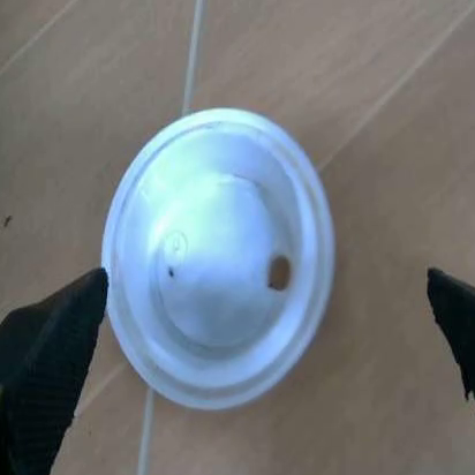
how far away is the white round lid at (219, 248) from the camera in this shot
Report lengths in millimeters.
about 155 mm
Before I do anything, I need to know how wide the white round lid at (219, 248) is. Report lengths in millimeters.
about 95 mm
